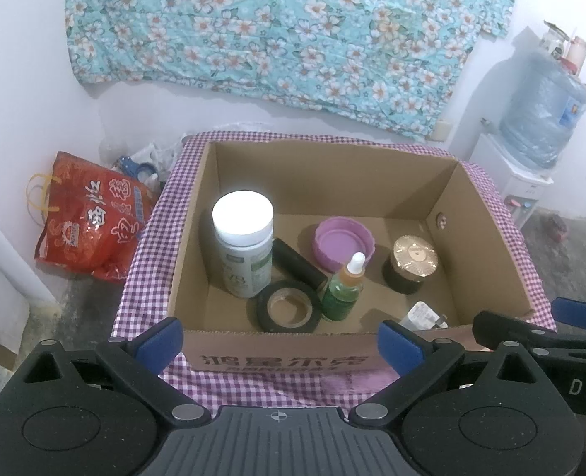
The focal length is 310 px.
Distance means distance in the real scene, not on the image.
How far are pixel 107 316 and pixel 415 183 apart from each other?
82.5 cm

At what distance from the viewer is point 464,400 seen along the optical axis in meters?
0.059

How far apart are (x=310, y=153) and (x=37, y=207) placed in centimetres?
69.5

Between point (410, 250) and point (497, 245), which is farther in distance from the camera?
point (410, 250)

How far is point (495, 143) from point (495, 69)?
264 millimetres

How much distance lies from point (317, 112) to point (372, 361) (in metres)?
0.855

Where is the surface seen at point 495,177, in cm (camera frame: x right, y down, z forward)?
(69.3, -21.2, 88.9)

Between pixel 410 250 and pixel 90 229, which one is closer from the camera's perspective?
pixel 410 250

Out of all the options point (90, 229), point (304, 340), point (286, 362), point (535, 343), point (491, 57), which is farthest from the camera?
point (491, 57)

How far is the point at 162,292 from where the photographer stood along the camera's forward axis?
0.307 metres

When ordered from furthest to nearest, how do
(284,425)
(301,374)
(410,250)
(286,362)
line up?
(410,250) → (301,374) → (286,362) → (284,425)

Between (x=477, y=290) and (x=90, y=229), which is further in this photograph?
(x=90, y=229)

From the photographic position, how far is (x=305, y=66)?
2.605ft

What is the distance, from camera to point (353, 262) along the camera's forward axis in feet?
0.805

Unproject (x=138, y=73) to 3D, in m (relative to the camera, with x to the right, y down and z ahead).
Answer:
(-0.470, -0.513, 0.776)

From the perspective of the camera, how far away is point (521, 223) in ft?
3.189

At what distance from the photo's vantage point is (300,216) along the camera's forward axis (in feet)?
1.298

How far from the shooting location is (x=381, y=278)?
1.137 ft

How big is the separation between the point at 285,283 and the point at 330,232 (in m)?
0.091

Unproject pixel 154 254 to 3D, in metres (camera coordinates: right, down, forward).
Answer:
(-0.160, 0.019, 0.334)

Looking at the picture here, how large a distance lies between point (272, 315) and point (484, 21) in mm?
1008

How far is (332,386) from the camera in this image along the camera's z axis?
264mm

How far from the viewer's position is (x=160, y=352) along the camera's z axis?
0.348 ft
